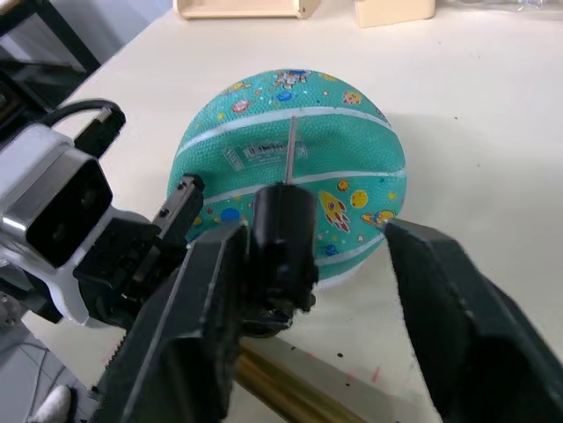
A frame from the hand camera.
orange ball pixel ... not in view
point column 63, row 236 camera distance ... 6in
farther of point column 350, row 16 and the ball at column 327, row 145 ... point column 350, row 16
